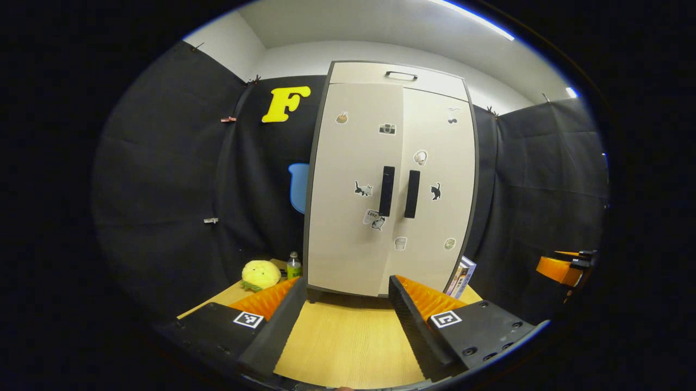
What is the Euclidean distance between the plush toy @ column 260, row 273 and the cabinet @ column 389, row 179 (inches)? Reply in plain English.
That's roughly 25.8 in.
How far into the scene is the plush toy @ column 260, row 273, counting from the camera (inches)? Reply in plain English.
23.9 in from the camera.
Which is more close to camera, the point at column 294, row 206 or the cabinet @ column 389, row 179? Reply in plain English.
The cabinet @ column 389, row 179 is nearer the lens.
which is nearer, the point at column 208, row 218 or the point at column 334, row 106
Reply in plain English.
The point at column 334, row 106, it seems.
